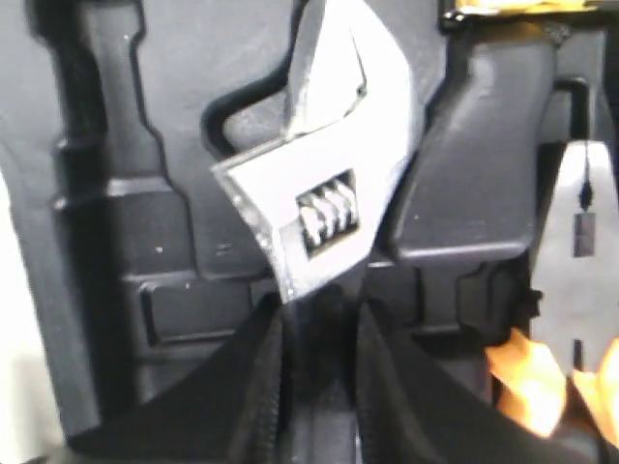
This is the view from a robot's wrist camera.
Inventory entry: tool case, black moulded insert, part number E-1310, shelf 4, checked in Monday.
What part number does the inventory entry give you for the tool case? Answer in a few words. E-1310
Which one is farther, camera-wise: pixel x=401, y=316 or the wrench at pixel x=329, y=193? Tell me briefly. I'd go with pixel x=401, y=316.
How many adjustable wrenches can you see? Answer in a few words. Just one
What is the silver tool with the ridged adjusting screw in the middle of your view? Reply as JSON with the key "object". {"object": "adjustable wrench"}
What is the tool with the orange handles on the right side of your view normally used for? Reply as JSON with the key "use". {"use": "gripping, bending or pulling small things"}
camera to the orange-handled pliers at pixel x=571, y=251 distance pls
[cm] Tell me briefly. About 11.7 cm from the camera.
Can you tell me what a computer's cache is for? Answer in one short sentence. A cache keeps frequently used data close at hand so it can be fetched faster.
